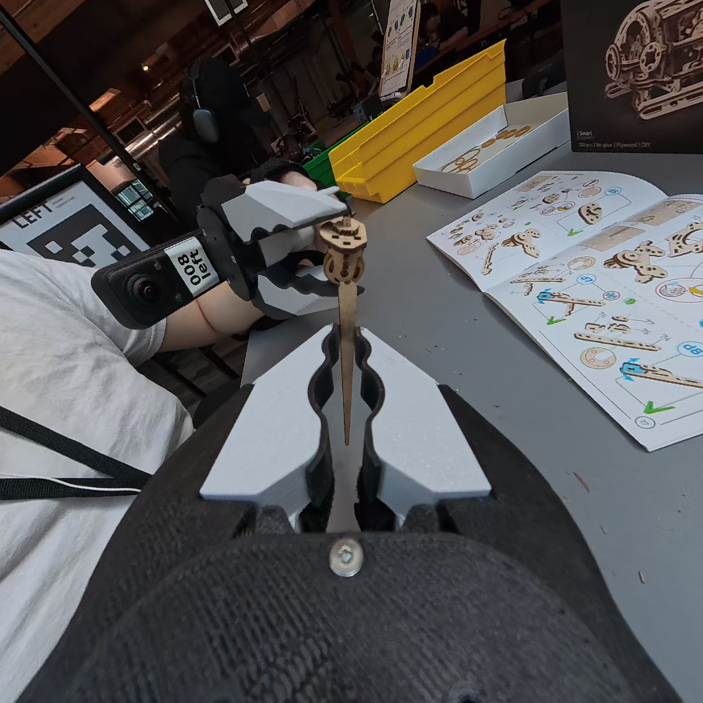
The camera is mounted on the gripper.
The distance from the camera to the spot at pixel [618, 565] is 4.3 in.
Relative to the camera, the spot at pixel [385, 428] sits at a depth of 3.1 in.
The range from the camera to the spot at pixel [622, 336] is 6.4 in.
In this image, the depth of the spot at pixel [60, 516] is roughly 8.6 in.
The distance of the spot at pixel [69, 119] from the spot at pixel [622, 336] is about 246.6 in.
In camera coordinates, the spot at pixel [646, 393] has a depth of 5.5 in.
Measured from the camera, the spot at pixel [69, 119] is 155.4 in away.
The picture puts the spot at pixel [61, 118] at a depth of 151.8 in.
